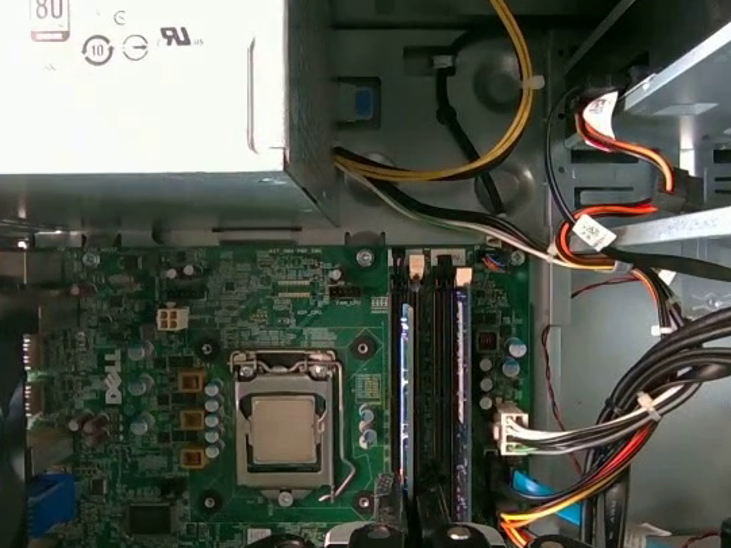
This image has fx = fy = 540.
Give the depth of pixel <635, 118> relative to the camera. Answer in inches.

approximately 8.0 in

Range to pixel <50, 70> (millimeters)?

approximately 117 mm

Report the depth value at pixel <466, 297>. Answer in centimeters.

approximately 24.1 cm

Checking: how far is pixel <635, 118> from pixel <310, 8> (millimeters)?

approximately 129 mm

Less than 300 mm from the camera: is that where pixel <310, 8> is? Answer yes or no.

yes

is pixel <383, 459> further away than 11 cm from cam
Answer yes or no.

yes

